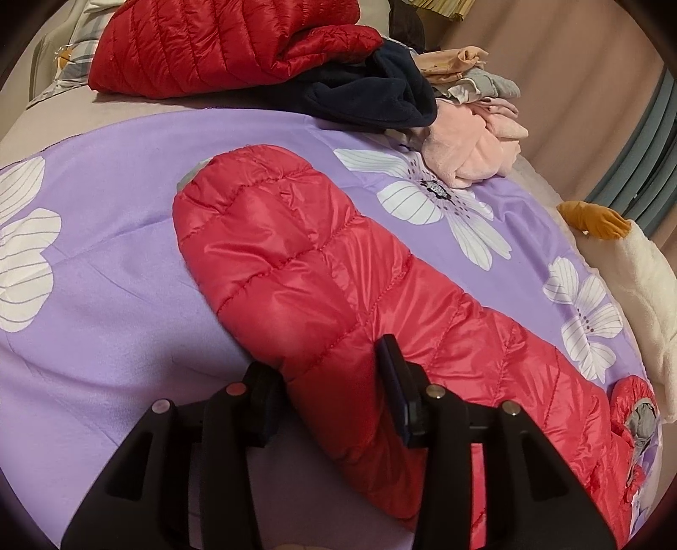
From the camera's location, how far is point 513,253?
0.282 meters

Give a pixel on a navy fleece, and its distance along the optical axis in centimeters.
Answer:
(372, 97), 22.3 centimeters

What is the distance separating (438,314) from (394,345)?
1.57 inches

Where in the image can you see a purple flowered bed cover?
(127,271)

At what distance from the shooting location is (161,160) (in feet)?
0.468

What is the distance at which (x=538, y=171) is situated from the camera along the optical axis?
2.612 feet

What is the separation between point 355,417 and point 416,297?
6.7 cm

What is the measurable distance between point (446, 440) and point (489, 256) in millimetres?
233

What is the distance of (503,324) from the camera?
0.440 ft

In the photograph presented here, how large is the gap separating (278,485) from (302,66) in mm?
326

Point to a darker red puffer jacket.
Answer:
(220, 42)

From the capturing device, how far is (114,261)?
0.090 meters

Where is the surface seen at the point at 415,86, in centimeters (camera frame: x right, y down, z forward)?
(9.1, -22.6, 23.7)

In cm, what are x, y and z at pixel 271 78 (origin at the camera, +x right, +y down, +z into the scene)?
(-6.8, -20.1, 20.0)

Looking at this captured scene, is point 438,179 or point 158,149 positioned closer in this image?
point 158,149

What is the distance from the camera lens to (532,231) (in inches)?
12.15

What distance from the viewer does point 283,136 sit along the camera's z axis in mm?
225

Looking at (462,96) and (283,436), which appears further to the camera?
(462,96)

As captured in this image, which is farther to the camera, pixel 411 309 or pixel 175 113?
pixel 175 113

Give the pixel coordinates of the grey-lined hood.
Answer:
[639, 419]

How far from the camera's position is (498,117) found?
1.021 ft
